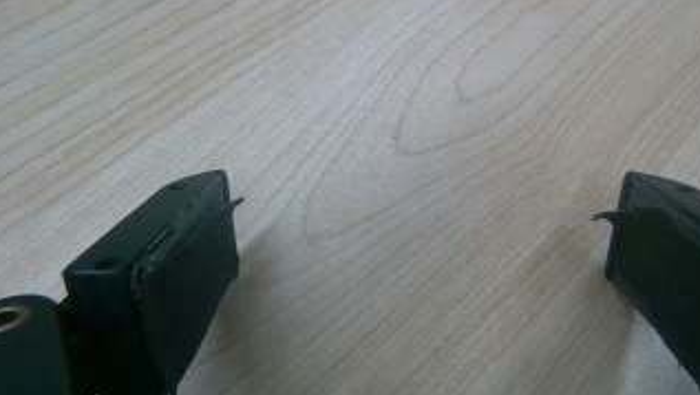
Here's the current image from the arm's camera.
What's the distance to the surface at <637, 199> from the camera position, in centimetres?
~8.5cm.

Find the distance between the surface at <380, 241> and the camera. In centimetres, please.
~10.8cm.

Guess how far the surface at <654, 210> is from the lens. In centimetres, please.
~7.8cm.

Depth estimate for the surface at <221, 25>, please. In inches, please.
~5.4in.

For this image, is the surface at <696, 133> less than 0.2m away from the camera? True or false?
True.

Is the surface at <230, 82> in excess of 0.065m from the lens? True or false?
True.

